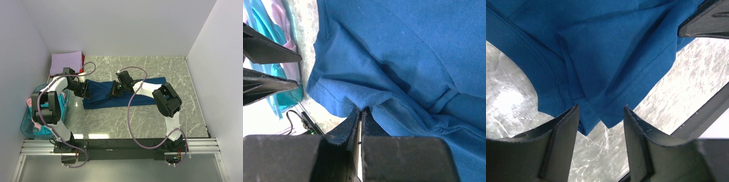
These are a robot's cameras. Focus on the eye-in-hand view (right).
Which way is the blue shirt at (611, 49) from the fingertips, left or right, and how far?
Right: 1.0 centimetres
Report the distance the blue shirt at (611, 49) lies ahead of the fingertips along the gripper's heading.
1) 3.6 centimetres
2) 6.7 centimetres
2) 6.7 centimetres
